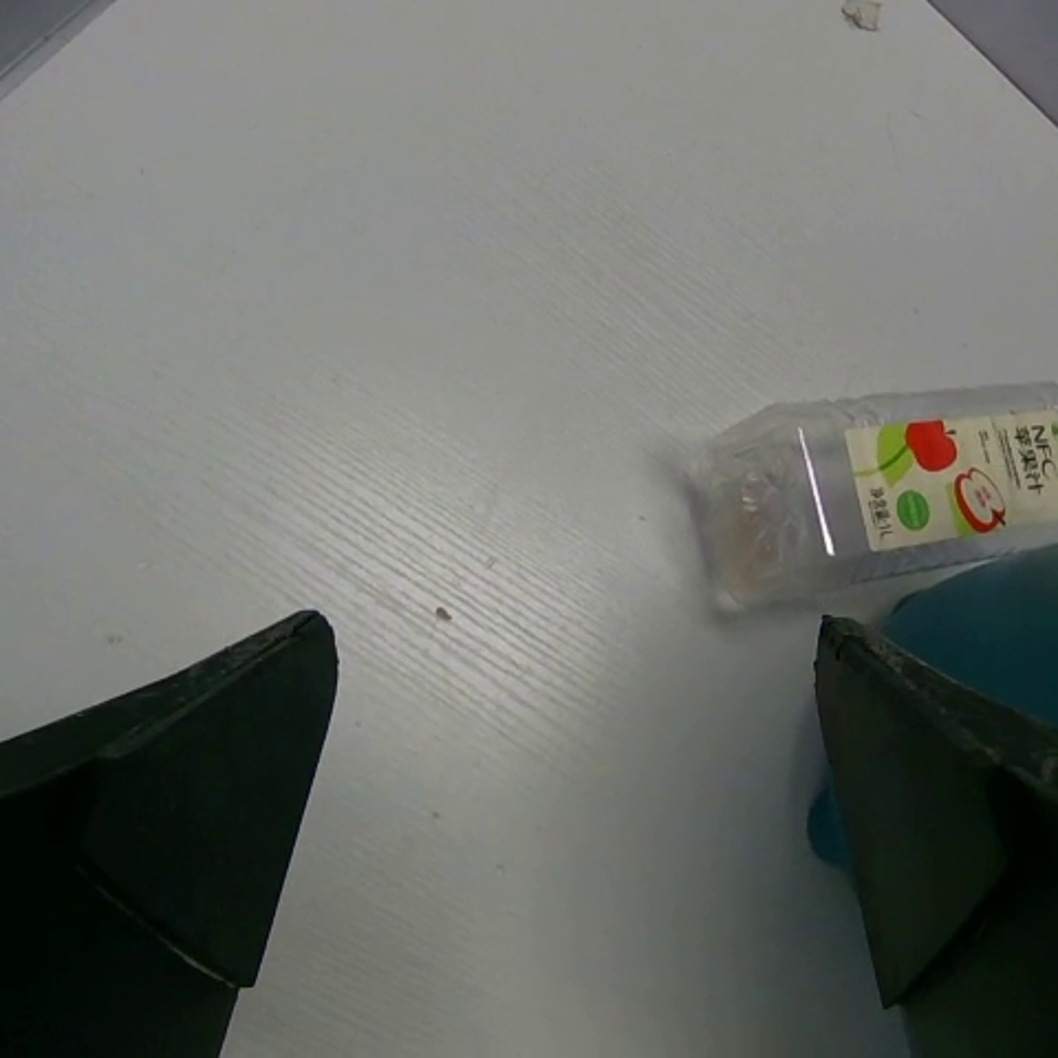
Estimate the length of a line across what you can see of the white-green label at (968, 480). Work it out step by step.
True size ~ 5.0 cm
Edges: (959, 420), (978, 535)
Apparent size = sqrt((978 - 959)**2 + (535 - 420)**2) = 117 px
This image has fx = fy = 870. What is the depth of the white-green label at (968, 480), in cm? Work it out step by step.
Depth = focal length * true size / apparent size = 870 * 5.0 / 117 = 37.2 cm
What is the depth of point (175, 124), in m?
0.35
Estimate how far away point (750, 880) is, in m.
0.38
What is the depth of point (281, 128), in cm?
36.5
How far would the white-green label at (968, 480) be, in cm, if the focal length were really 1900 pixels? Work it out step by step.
Depth = focal length * true size / apparent size = 1900 * 5.0 / 117 = 81.2 cm
